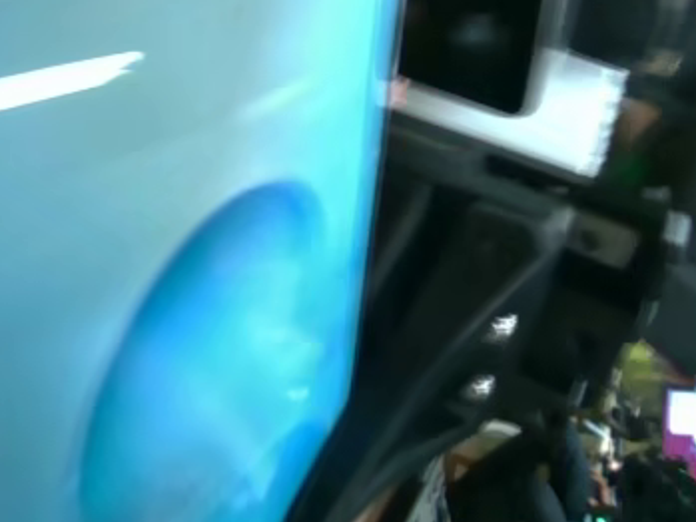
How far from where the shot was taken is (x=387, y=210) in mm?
145

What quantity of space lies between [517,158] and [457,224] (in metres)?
0.027

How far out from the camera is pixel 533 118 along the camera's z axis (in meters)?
0.139

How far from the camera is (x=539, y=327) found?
0.563 feet

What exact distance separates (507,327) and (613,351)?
4.3 centimetres

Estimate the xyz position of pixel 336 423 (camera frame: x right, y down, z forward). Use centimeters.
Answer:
(-0.2, 3.0, 12.0)

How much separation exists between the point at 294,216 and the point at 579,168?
0.085m

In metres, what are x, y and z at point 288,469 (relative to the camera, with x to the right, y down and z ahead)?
(-0.010, 0.035, 0.110)

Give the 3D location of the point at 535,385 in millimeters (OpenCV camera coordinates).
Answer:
(50, 33, 169)

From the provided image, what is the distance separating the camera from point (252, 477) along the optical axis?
0.102 metres

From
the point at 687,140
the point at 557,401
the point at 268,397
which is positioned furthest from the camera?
the point at 687,140

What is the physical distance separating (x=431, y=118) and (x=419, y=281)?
4.4 centimetres

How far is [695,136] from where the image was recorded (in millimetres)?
195

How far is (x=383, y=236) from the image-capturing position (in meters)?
0.142

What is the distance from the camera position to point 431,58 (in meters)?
0.138

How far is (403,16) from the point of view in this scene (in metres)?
0.134

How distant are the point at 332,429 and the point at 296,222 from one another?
0.045m

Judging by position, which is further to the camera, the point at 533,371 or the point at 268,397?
the point at 533,371

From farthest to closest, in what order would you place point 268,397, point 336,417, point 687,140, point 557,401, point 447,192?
1. point 687,140
2. point 557,401
3. point 447,192
4. point 336,417
5. point 268,397

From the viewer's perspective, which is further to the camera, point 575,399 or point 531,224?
point 575,399

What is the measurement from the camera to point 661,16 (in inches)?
4.26

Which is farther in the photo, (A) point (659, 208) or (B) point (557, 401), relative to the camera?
(B) point (557, 401)
